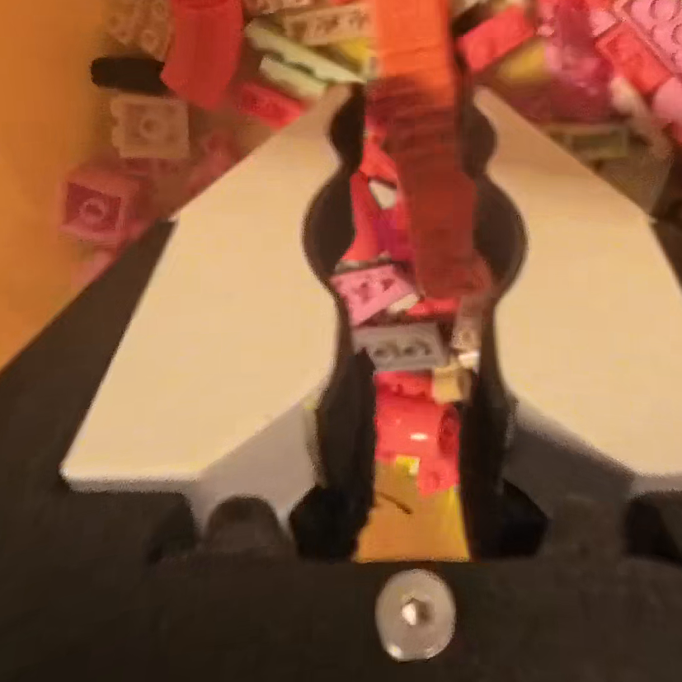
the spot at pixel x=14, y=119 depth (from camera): 141 millimetres
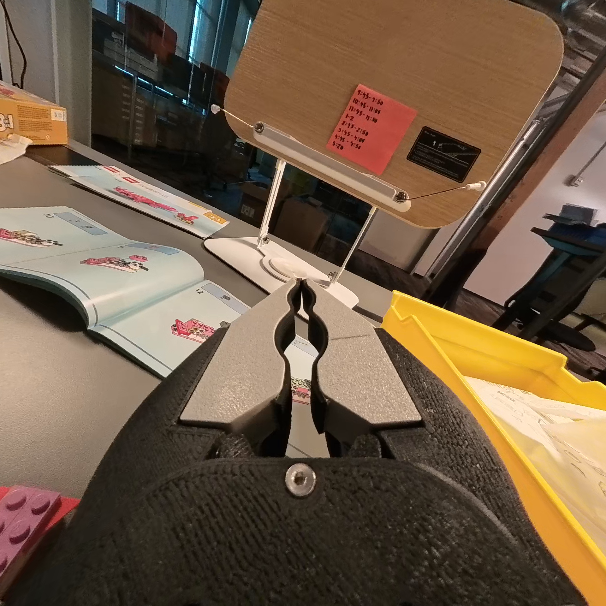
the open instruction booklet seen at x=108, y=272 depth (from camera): 203 millimetres
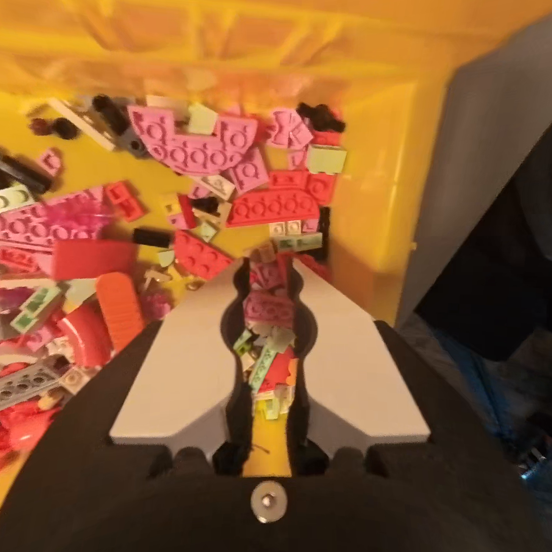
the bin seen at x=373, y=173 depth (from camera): 129 millimetres
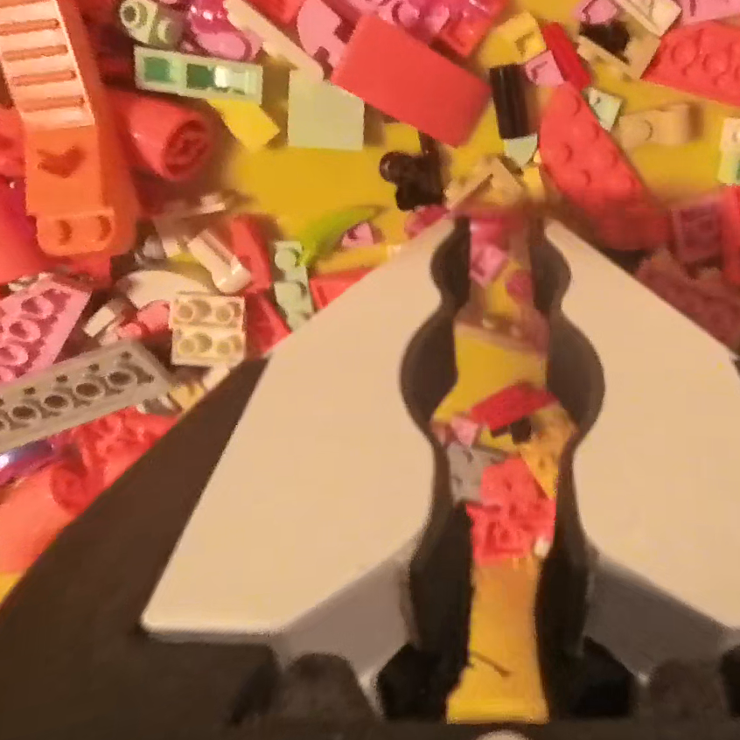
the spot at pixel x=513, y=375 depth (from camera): 183 millimetres
